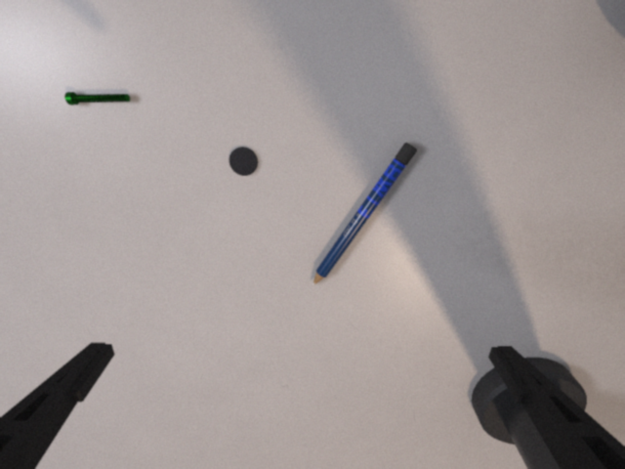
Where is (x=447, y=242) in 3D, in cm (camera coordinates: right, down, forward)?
(10.0, 0.6, 25.0)

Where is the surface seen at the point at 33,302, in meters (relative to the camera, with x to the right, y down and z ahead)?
(-0.234, 0.057, 0.283)

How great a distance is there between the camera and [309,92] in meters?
0.211

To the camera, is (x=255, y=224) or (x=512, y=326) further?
(x=512, y=326)

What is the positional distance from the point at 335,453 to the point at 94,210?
0.326m

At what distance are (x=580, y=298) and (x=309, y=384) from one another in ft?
0.778

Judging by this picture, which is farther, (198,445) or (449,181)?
(198,445)

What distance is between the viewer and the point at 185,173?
9.21 inches

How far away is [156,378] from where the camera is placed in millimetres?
316

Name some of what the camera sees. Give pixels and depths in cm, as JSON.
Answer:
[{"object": "pen", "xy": [365, 210], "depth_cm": 23.2}, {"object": "bolt", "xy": [96, 98], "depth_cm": 21.0}, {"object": "coin", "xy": [243, 161], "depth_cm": 22.8}]

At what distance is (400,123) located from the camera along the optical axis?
0.711 feet

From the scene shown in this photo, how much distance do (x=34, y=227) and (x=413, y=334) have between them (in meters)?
0.310

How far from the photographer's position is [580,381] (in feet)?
0.993

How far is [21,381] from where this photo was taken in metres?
0.322

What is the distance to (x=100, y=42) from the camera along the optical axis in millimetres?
202

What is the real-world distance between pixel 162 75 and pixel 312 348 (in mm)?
235

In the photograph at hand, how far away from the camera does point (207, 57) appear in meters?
0.204

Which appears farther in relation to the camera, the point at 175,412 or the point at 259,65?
the point at 175,412
